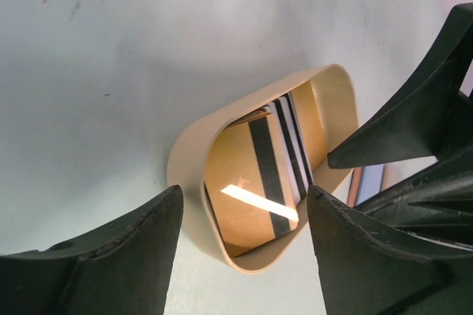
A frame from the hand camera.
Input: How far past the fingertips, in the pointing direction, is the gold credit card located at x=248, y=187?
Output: 1.9 cm
